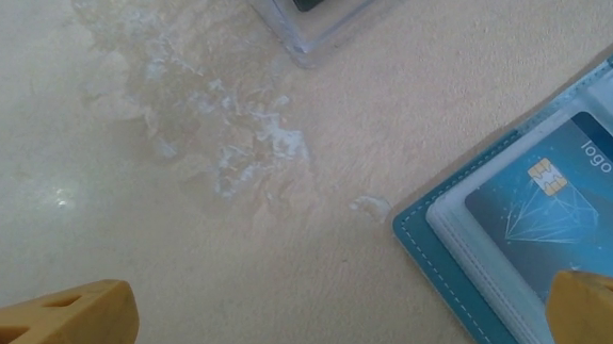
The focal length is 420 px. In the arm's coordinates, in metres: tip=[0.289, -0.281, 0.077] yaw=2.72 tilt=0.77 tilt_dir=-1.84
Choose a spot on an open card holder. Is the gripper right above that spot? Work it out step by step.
Open card holder: pixel (418, 234)
Going straight down, the gripper lands at: (359, 286)
Error right in the picture ≈ 0.022 m
Error up in the picture ≈ 0.017 m
Picture right, in the arm's axes = (cos(yaw), sin(yaw)) = (cos(2.72), sin(2.72)) = (-0.912, 0.409)
Picture up, in the arm's axes = (-sin(yaw), cos(yaw)) = (-0.409, -0.912)
Move = error right · picture right + error up · picture up = 0.022 · (-0.912, 0.409) + 0.017 · (-0.409, -0.912) = (-0.027, -0.007) m
New position = tip + move = (0.289, -0.281) + (-0.027, -0.007) = (0.262, -0.288) m
Distance to move = √((-0.027)² + (-0.007)²) = 0.028 m
Lined up (within 0.02 m)? 0.028 ≥ 0.02, so no
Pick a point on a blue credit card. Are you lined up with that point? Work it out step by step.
Blue credit card: pixel (551, 210)
Going straight down, the gripper lands at: (359, 286)
Error right in the picture ≈ 0.066 m
Error up in the picture ≈ 0.025 m
Picture right, in the arm's axes = (cos(yaw), sin(yaw)) = (cos(2.72), sin(2.72)) = (-0.912, 0.409)
Picture up, in the arm's axes = (-sin(yaw), cos(yaw)) = (-0.409, -0.912)
Move = error right · picture right + error up · picture up = 0.066 · (-0.912, 0.409) + 0.025 · (-0.409, -0.912) = (-0.070, 0.004) m
New position = tip + move = (0.289, -0.281) + (-0.070, 0.004) = (0.219, -0.277) m
Distance to move = √((-0.070)² + 0.004²) = 0.070 m
Lined up (within 0.02 m)? 0.070 ≥ 0.02, so no
